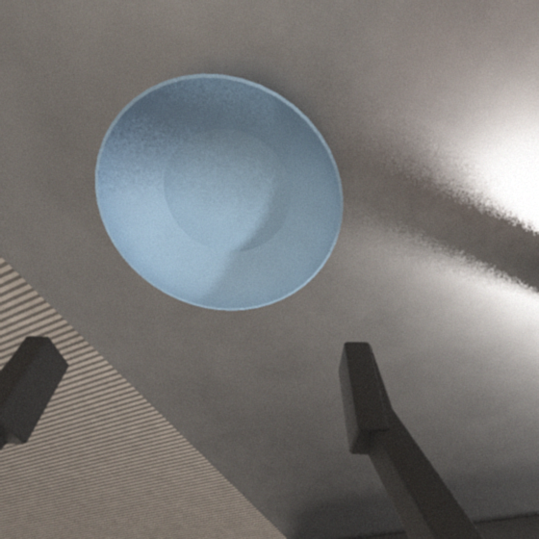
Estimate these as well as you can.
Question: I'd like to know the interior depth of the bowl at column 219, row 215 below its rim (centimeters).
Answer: 3 centimetres

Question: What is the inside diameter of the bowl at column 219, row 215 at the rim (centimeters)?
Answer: 14 centimetres

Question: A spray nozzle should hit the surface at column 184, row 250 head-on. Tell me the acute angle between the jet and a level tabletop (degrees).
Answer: 57°

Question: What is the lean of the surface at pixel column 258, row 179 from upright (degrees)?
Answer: 90°

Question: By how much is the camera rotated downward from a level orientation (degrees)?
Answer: 58°

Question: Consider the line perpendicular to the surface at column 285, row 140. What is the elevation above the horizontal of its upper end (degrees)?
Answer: 56°

